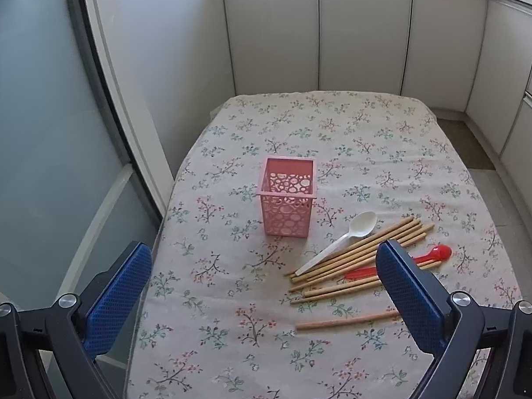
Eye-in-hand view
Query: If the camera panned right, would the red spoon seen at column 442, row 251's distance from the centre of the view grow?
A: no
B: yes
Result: A
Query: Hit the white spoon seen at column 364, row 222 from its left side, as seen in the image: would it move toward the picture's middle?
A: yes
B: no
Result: B
